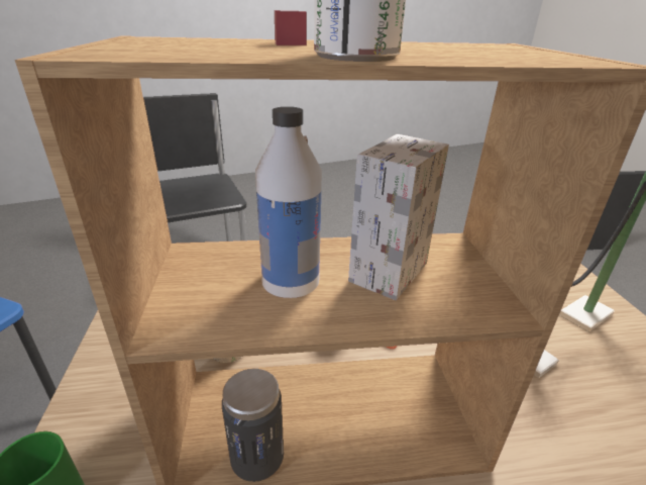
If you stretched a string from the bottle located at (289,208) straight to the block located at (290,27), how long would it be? about 0.167 meters
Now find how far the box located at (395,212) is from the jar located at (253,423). about 0.292 meters
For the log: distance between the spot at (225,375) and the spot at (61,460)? about 0.261 meters
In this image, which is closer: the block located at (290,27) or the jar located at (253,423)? the block
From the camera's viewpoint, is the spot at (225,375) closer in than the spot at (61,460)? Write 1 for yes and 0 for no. 0
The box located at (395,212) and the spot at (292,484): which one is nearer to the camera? the box located at (395,212)
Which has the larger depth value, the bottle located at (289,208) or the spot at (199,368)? the spot at (199,368)
